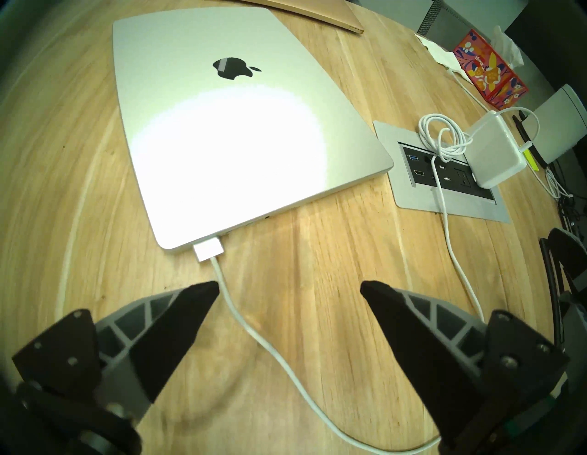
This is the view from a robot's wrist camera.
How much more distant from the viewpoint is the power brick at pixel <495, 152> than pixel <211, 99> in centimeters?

8.0

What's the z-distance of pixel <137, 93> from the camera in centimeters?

16.3

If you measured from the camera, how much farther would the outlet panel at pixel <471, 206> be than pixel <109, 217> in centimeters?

13.0

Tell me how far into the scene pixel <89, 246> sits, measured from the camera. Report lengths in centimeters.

12.9

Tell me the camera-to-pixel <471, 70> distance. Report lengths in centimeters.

51.2

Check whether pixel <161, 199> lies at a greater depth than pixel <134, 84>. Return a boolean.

False

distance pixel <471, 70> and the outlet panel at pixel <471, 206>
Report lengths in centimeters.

56.9

